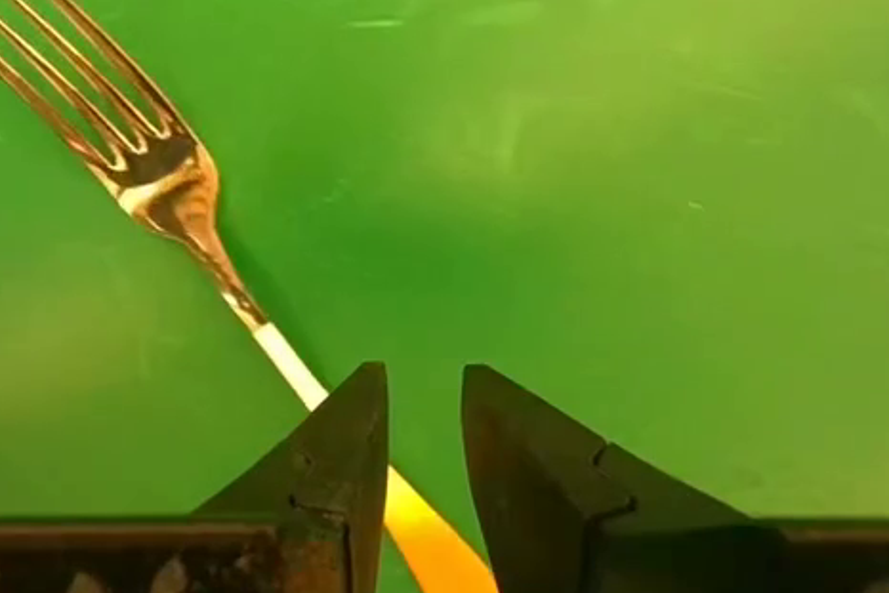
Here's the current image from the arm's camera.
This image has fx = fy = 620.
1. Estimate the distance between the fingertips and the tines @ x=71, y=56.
Around 11.2 cm, I'd say.
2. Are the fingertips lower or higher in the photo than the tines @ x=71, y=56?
In the photo, the fingertips appear lower than the tines @ x=71, y=56.
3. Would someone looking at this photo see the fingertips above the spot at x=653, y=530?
Yes.
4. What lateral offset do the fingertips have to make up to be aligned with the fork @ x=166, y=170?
From here, 5.9 cm to the left.
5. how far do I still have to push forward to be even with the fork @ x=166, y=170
About 5.0 cm along the axis.
